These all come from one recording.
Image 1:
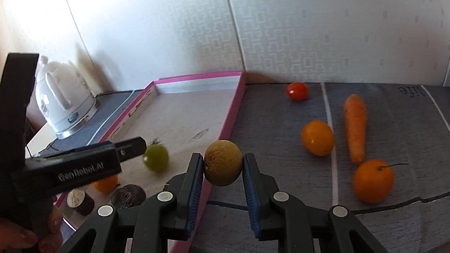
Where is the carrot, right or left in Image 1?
right
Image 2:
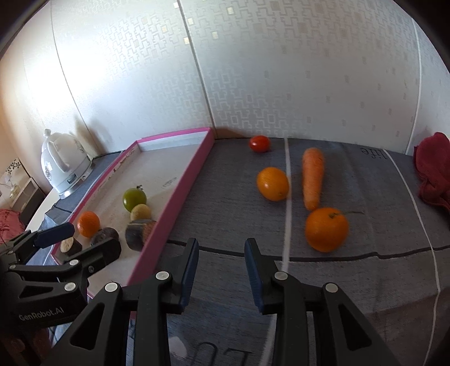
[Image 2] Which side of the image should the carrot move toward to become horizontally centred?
left
